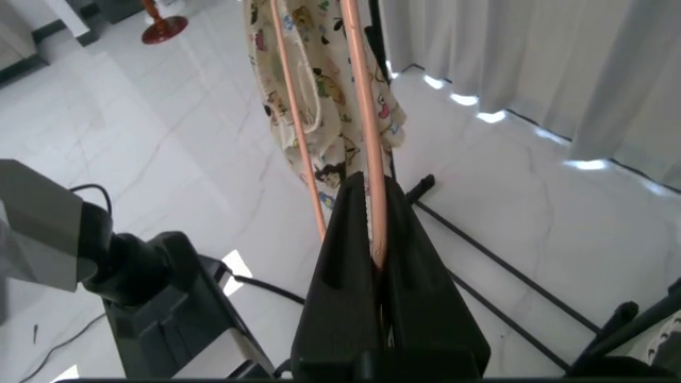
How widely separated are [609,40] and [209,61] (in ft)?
7.100

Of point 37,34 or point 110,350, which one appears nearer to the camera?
point 110,350

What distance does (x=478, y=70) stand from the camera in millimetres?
1478

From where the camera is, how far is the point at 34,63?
2.780 m

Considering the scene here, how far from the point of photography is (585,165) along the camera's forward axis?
4.113 feet

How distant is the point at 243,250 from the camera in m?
1.374

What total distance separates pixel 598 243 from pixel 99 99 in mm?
2865

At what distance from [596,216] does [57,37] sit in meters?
4.291

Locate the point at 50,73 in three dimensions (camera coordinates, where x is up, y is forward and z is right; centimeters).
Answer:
(95.4, 274.2, -231.0)

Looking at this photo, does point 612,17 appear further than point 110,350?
No

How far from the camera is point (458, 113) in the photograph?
1556 mm

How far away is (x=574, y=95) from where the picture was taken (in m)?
1.210

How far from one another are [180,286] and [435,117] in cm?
136.9

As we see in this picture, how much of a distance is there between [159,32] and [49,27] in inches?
43.21

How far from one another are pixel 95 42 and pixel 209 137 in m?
2.022

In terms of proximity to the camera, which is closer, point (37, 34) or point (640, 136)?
point (640, 136)

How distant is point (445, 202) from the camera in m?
1.306

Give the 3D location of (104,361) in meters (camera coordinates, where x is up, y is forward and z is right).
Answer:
(-0.603, 1.216, -0.831)

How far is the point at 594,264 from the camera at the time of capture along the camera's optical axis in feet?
3.472

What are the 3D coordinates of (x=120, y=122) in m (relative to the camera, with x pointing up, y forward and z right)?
(0.427, 2.100, -1.332)

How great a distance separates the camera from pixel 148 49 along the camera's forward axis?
2614 mm

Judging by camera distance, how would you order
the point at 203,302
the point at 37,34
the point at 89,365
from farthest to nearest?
the point at 37,34, the point at 89,365, the point at 203,302

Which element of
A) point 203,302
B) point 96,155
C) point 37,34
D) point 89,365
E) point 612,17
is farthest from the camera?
point 37,34
